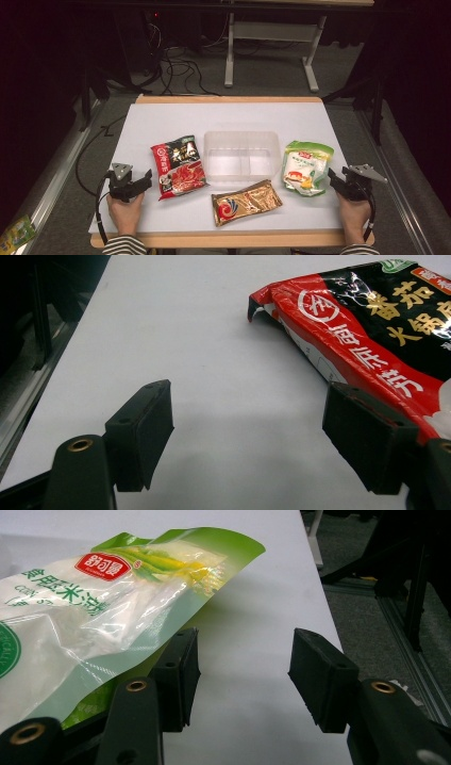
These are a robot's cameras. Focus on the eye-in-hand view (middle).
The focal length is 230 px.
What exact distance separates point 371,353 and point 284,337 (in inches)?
2.41

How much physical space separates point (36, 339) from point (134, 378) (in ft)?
3.634

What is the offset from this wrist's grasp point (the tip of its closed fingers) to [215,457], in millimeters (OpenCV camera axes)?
(-15, 31, 5)

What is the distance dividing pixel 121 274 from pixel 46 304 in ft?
3.460

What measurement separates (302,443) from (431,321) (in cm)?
11.6

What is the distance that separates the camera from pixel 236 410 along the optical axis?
0.443 feet

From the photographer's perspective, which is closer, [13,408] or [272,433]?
[272,433]

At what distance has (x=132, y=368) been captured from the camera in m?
0.154

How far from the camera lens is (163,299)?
20.4cm

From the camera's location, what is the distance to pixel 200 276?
0.750 ft

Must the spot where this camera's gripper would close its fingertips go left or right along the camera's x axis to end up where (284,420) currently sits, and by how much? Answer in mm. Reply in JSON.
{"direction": "right", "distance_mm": 24}

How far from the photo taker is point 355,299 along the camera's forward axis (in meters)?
0.156

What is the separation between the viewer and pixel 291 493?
0.354 feet

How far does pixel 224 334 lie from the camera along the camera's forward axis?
176mm

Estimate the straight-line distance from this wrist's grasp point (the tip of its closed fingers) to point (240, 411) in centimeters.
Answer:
2.3

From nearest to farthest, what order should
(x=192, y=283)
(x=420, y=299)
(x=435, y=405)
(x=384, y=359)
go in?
1. (x=435, y=405)
2. (x=384, y=359)
3. (x=420, y=299)
4. (x=192, y=283)

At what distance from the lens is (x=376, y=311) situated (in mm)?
152

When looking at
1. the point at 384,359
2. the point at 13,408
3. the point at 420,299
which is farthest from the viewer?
the point at 13,408

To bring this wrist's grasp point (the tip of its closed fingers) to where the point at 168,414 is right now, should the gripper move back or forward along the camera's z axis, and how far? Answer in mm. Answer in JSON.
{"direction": "back", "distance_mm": 20}

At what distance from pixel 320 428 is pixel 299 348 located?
0.056 m

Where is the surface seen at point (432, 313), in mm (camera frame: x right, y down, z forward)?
(133, -44, 148)

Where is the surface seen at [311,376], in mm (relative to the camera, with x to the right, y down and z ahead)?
(56, -4, 151)

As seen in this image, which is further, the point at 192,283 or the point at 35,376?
the point at 35,376

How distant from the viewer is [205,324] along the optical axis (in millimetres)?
183

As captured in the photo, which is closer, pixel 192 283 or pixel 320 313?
pixel 320 313

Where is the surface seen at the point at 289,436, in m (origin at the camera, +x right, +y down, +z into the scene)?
(0.035, 0.029, 0.126)

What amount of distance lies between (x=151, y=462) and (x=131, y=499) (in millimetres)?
41
